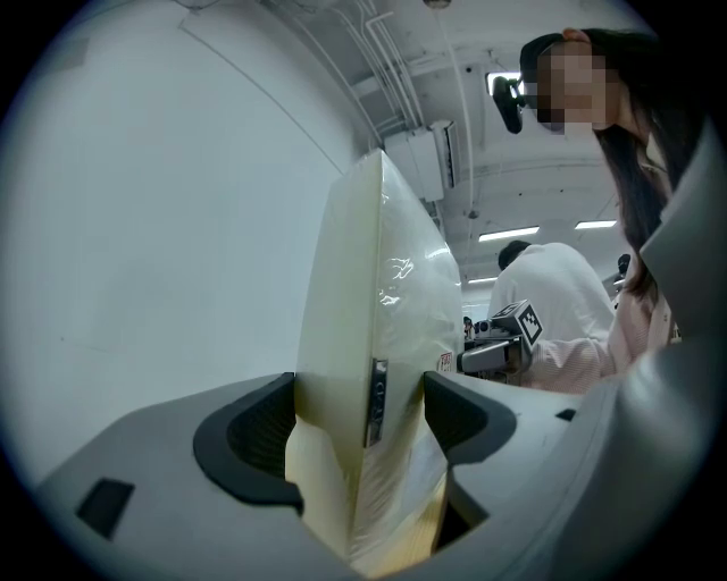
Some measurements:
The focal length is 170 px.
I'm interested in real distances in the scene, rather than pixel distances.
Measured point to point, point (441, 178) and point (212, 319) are 88.5 in apart.
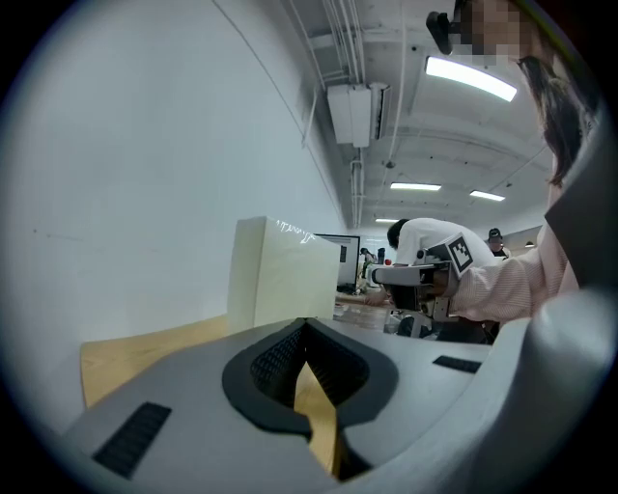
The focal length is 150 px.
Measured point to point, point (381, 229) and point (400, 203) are 47.8 in apart.
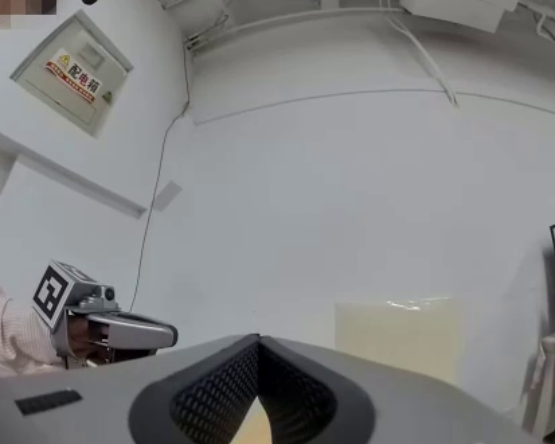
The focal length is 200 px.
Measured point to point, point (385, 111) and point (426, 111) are 9.4 in apart.
